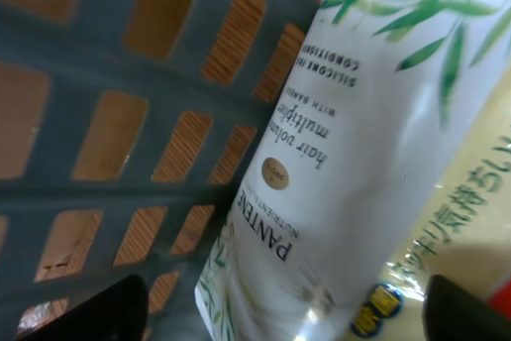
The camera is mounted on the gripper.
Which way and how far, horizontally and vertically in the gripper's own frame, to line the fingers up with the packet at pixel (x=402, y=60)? right 2.8 centimeters, up 6.4 centimeters
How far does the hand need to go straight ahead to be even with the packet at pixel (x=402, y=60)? 0.6 centimeters
